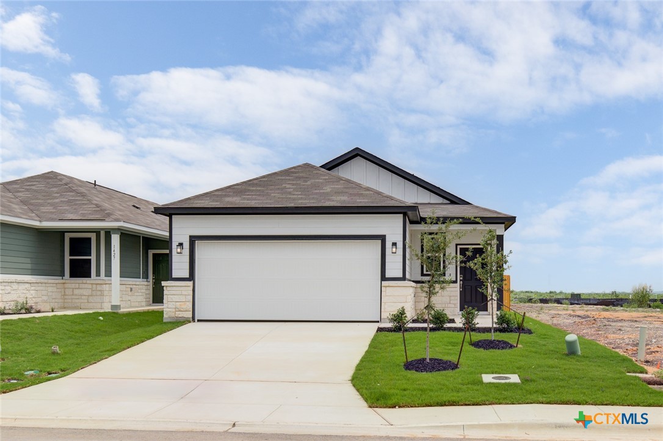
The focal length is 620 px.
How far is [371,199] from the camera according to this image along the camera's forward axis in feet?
58.9

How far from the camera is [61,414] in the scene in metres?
8.98

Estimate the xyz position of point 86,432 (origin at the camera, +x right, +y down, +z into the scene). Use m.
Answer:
(-3.20, 2.77, 8.12)

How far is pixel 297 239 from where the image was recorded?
701 inches

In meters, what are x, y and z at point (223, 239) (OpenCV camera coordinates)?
(-3.14, 0.56, 18.03)

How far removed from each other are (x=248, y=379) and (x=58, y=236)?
13848mm

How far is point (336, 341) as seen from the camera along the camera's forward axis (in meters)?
14.6

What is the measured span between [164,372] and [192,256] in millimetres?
6455

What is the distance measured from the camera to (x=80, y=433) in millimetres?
8055

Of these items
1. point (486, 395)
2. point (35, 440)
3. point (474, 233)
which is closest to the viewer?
point (35, 440)

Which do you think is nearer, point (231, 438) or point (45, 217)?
point (231, 438)

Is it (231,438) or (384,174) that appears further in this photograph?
(384,174)

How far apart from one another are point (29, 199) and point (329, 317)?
12.9 meters

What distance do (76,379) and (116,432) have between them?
3.96 metres

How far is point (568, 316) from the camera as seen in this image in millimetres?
25891

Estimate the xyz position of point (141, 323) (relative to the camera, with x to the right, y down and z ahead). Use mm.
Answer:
(-6108, 3315, 20047)

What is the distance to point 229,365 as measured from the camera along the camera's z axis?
12398mm

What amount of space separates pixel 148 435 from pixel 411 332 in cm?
867

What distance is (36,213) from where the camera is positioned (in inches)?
847

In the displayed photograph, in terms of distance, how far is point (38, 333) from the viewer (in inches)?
647

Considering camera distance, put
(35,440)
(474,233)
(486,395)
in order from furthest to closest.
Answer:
1. (474,233)
2. (486,395)
3. (35,440)

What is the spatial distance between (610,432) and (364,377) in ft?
13.7

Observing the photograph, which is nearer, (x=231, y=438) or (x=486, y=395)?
(x=231, y=438)
